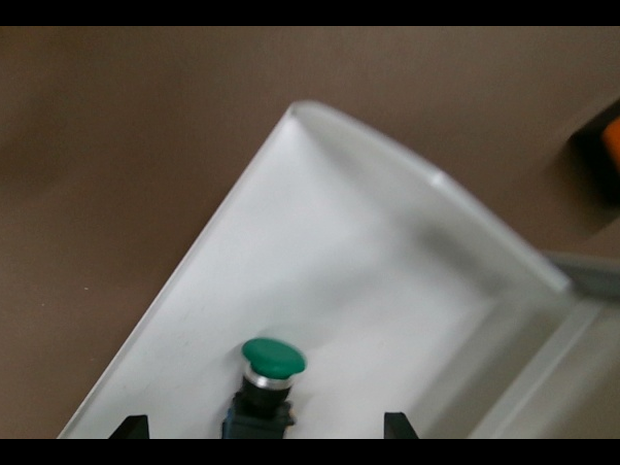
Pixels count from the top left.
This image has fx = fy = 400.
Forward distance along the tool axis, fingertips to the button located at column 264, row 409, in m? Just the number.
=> 0.070
